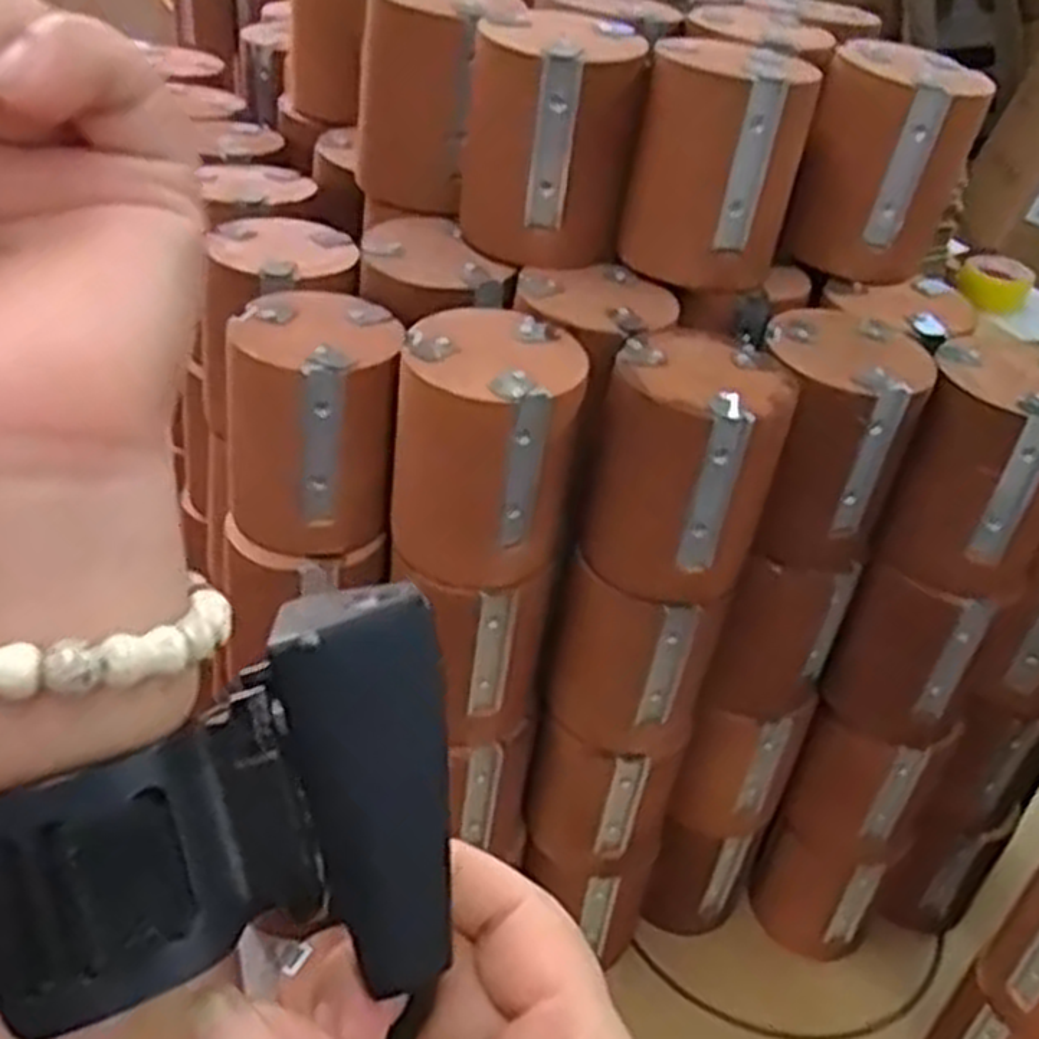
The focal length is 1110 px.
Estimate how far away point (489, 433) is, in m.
0.461
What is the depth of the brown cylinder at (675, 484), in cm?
49.8
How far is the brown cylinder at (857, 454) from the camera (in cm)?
53.4
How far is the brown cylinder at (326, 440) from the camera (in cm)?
52.9
